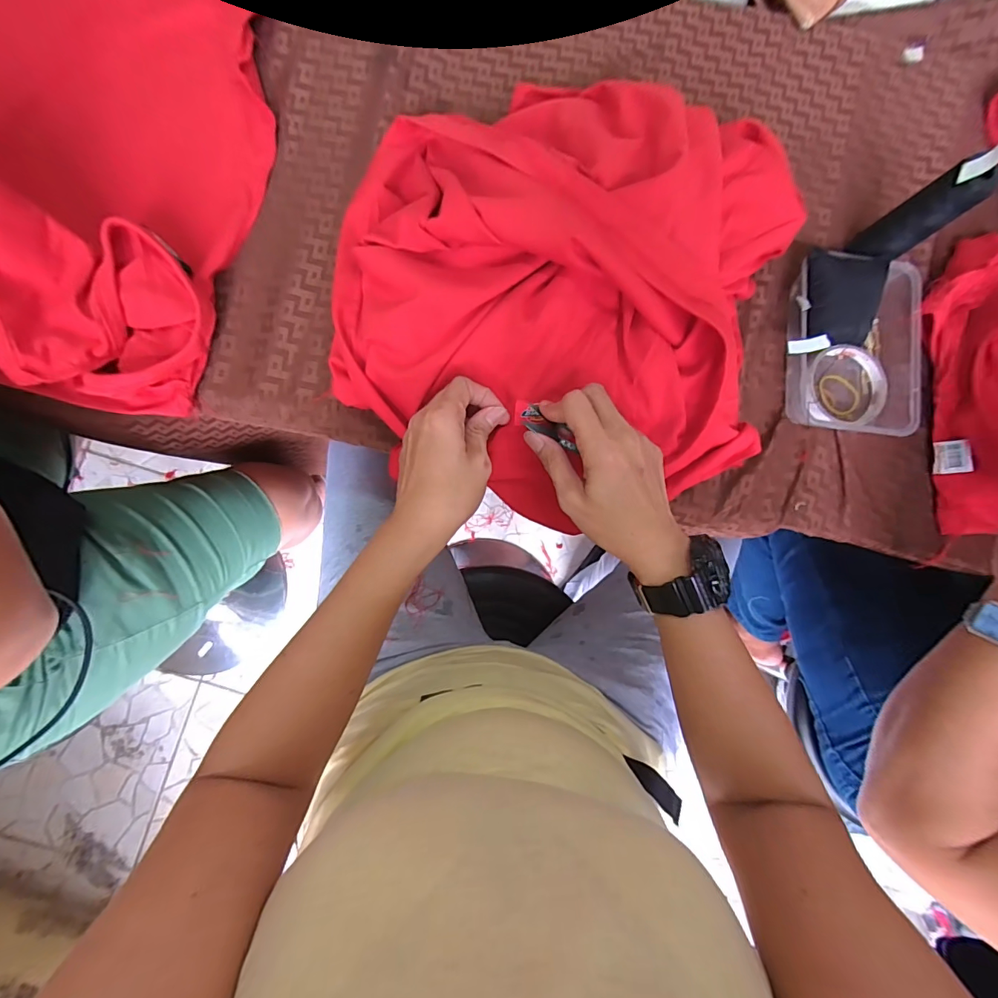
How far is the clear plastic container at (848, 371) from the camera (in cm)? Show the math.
Endpoints: (853, 257), (853, 432)
Real size ≈ 17.4 cm
Apparent size = 432 - 257 = 175 px
Focal length ≈ 430 px
Depth = focal length * real size / apparent size = 430 * 17.4 / 175 = 42.8 cm
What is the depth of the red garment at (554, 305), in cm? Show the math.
Endpoints: (341, 224), (805, 222)
Real size ≈ 39.8 cm
Apparent size = sqrt((805 - 341)^2 + (224 - 222)^2) = 464 px
Depth = focal length * real size / apparent size = 430 * 39.8 / 464 = 36.9 cm
